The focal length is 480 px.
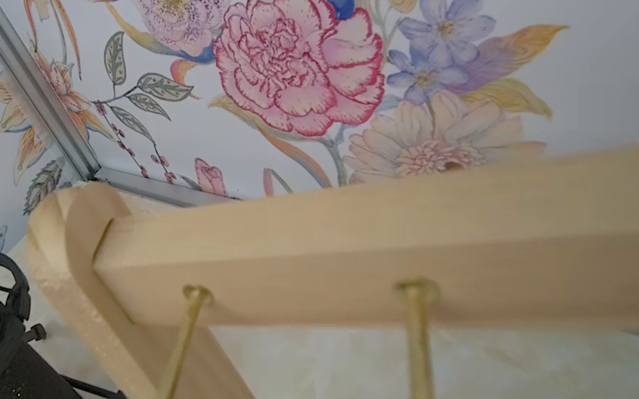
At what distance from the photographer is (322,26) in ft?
1.16

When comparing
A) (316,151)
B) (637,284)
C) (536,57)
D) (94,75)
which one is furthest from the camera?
(94,75)

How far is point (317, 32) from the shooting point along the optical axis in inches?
14.14

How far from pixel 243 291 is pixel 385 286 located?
25 mm

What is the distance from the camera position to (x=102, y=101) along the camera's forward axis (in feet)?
1.90

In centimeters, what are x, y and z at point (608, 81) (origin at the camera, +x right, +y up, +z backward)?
(13.7, 5.6, -30.6)

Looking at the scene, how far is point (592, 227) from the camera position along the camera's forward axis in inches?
3.03

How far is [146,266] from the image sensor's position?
0.09 metres

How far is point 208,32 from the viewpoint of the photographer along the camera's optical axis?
0.41 m

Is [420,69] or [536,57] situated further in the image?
[420,69]

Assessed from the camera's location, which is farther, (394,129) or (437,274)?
(394,129)

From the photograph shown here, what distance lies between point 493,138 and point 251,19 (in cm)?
18.3

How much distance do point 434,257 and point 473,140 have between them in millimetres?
296

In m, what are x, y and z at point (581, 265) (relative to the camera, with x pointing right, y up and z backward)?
(0.033, -0.008, -0.080)

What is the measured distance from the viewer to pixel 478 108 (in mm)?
348

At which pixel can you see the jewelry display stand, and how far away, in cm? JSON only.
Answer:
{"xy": [382, 263], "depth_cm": 8.4}

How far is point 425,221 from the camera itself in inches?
3.29
